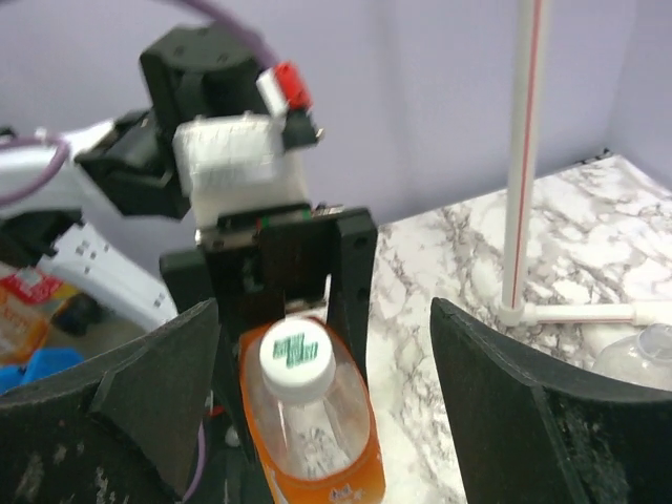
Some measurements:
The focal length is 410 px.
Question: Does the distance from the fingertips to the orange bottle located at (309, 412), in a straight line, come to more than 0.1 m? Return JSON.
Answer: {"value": false}

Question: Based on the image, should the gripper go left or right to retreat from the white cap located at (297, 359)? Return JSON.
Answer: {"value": "right"}

